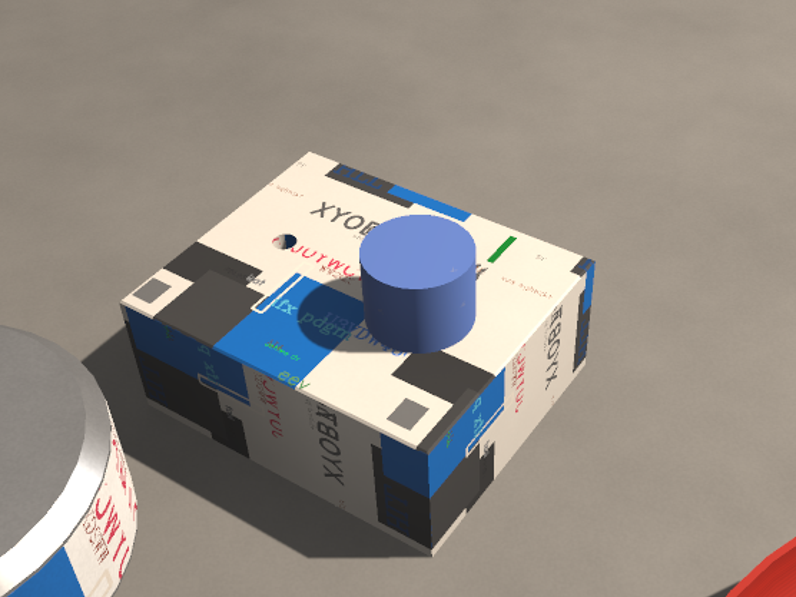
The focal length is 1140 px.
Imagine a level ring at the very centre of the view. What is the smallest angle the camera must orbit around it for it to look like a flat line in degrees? 42°.
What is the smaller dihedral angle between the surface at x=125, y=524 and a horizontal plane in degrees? 90°.
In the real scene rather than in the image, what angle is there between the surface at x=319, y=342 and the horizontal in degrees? 0°.
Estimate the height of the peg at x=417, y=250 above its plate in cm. 2cm.
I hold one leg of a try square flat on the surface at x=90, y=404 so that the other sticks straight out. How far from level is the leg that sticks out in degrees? 46°.
